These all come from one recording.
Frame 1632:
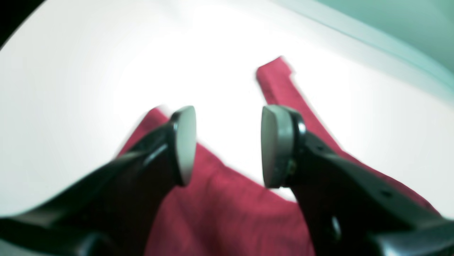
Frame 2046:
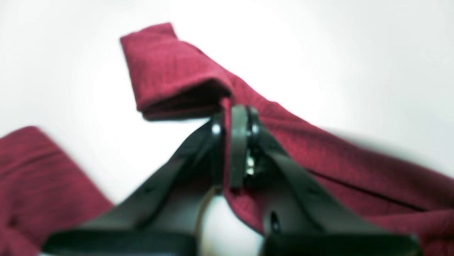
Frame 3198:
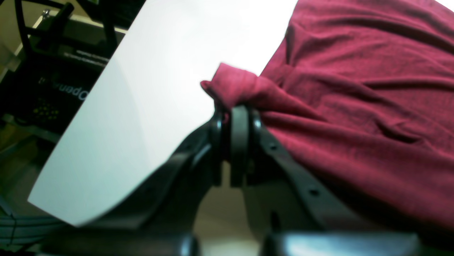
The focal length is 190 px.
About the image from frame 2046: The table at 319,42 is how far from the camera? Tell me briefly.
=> From the lens, the table at 319,42 is about 14.3 centimetres away.
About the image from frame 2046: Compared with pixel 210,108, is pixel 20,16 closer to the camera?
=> no
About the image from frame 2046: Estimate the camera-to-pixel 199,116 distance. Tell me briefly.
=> Pixel 199,116 is at a depth of 11.8 centimetres.
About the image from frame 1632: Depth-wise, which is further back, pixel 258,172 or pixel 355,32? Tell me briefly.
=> Of pixel 258,172 and pixel 355,32, the camera is farther from pixel 355,32.
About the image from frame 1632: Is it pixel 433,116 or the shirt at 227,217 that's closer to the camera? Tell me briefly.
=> Of pixel 433,116 and the shirt at 227,217, the camera is closer to the shirt at 227,217.
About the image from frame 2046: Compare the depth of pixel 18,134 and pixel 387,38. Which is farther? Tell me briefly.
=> Of pixel 18,134 and pixel 387,38, the one farther from the camera is pixel 387,38.
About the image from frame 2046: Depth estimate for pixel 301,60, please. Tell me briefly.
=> Relative to the camera, pixel 301,60 sits at a depth of 13.8 centimetres.
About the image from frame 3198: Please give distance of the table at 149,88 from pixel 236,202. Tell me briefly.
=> Measured in 3D, the distance from the table at 149,88 to pixel 236,202 is 17.5 centimetres.
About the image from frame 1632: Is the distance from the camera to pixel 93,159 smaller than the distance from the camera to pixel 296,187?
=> no
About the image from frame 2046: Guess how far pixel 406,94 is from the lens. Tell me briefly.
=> The range from the camera to pixel 406,94 is 13.2 centimetres.
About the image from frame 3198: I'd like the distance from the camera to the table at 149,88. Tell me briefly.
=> The table at 149,88 is at a depth of 24.6 centimetres.
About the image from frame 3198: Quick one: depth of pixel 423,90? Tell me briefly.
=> The camera sees pixel 423,90 at a depth of 22.9 centimetres.
